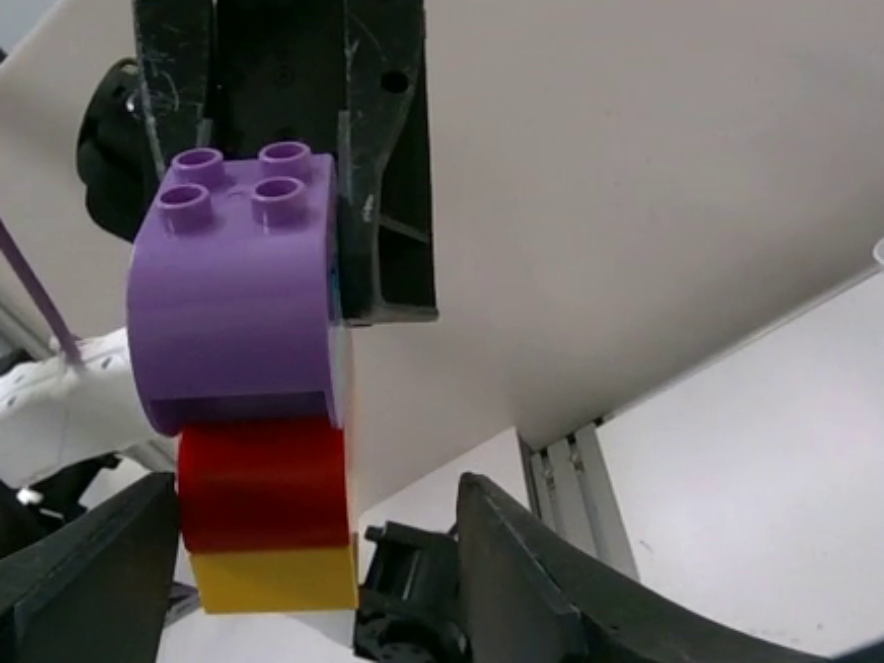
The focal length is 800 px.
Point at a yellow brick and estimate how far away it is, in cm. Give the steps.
Pixel: (317, 578)
Edge pixels: (199, 587), (357, 573)
Size in the image = √((357 - 199)² + (587 - 573)²) = 159 px
True size ≈ 3.2 cm
Depth = focal length · true size / size in the image = 800 · 3.2 / 159 = 16.1 cm
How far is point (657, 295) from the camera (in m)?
0.689
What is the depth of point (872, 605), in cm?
42.5
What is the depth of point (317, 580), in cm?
15.4
